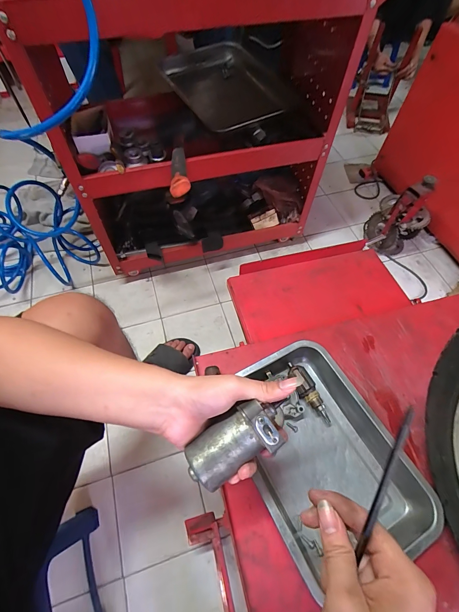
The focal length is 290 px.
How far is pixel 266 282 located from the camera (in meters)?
0.655

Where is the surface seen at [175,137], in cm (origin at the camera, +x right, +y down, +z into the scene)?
(-14.3, -44.8, 78.1)

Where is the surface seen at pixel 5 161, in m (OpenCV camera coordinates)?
(-0.978, -0.629, 1.285)

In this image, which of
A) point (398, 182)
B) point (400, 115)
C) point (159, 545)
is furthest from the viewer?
point (398, 182)

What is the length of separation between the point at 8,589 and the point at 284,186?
3.546ft

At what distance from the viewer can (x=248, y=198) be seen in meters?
1.036

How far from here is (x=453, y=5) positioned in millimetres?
1292

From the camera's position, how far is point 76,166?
2.156ft

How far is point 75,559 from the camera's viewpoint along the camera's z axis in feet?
2.119

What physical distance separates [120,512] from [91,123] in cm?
102.6

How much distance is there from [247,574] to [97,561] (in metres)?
0.450

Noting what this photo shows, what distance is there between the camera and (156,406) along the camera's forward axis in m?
0.287

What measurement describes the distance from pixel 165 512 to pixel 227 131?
0.951 metres

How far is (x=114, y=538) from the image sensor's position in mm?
667

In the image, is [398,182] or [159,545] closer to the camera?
[159,545]

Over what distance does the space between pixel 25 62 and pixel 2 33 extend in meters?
0.044

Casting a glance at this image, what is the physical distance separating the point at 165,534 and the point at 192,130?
0.998 metres

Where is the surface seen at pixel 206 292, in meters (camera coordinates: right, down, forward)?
(-0.079, -0.047, 1.009)

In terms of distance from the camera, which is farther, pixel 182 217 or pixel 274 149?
pixel 182 217

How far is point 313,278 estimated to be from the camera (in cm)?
65.8

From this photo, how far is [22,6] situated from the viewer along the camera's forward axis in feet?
1.306

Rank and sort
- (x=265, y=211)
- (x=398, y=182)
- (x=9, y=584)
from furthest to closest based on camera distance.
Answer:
(x=398, y=182) > (x=265, y=211) > (x=9, y=584)

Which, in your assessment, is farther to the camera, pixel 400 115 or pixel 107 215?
pixel 400 115
